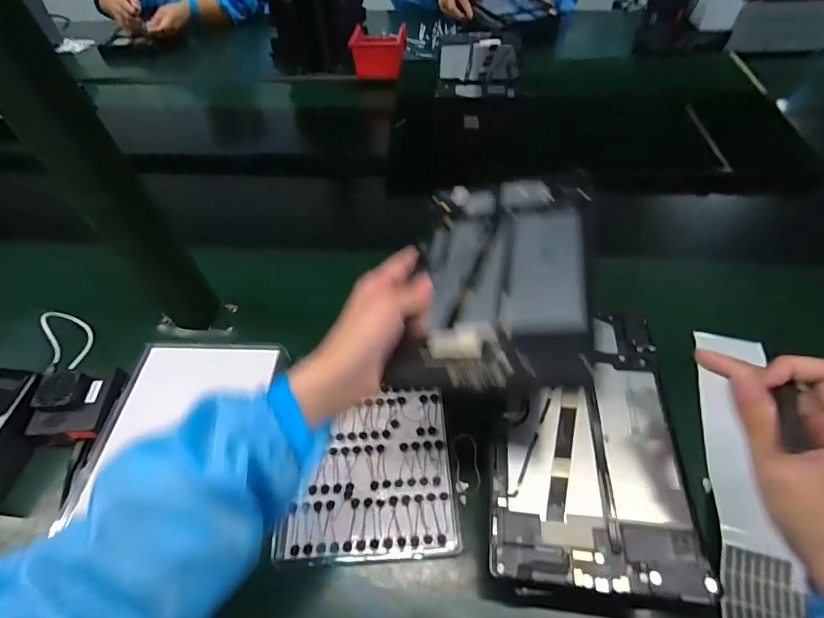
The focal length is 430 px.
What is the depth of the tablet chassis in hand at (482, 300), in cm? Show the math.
Edge pixels: (503, 182), (503, 389)
Real span ≈ 17.2 cm
Span in pixels = 389 - 182 = 207 px
Depth = focal length · real span / span in pixels = 430 · 17.2 / 207 = 35.7 cm
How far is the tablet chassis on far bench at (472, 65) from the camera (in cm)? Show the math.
Edge pixels: (438, 64), (518, 64)
Real span ≈ 14.1 cm
Span in pixels = 518 - 438 = 80 px
Depth = focal length · real span / span in pixels = 430 · 14.1 / 80 = 75.8 cm
